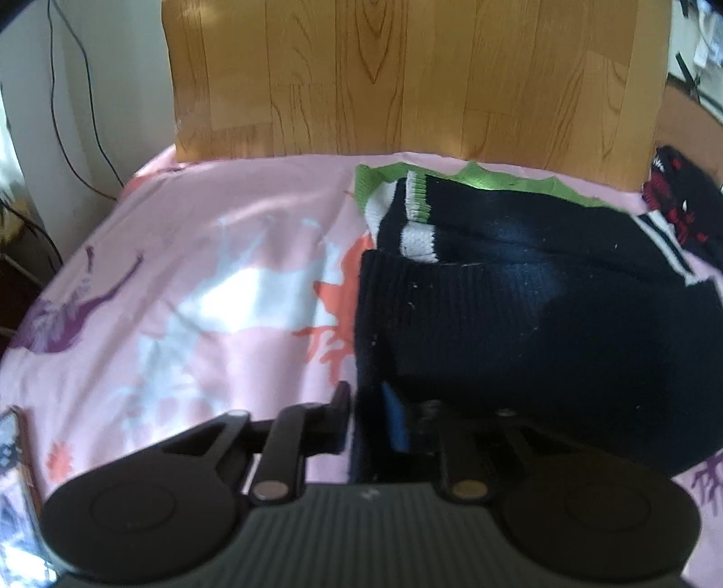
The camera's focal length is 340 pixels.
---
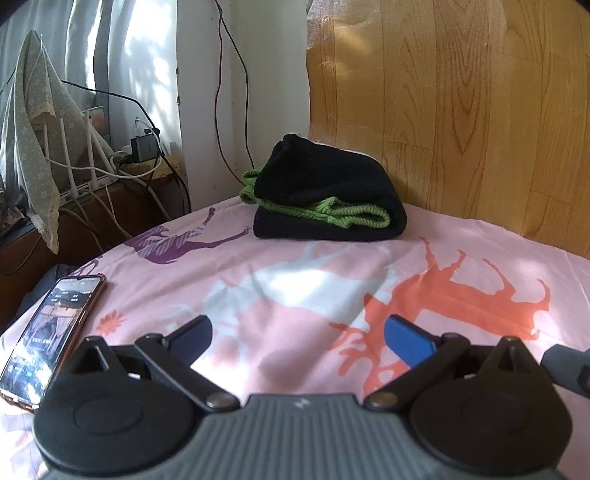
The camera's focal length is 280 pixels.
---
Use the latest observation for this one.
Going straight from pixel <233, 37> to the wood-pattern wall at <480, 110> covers 51.0 cm.
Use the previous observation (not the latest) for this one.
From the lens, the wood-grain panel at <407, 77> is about 35.7 cm away.
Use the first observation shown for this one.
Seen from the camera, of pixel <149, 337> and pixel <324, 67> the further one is pixel <324, 67>.
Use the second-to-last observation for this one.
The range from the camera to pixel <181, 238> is 26.5 cm.
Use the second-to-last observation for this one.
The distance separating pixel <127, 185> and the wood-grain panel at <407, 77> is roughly 42.2 cm.
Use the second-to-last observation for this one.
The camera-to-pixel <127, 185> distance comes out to 37.4 cm.
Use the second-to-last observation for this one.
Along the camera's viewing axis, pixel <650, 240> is 27.0 cm out.
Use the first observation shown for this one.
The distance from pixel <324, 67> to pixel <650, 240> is 44.1 cm.
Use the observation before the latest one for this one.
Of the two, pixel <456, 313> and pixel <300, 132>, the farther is pixel <300, 132>.
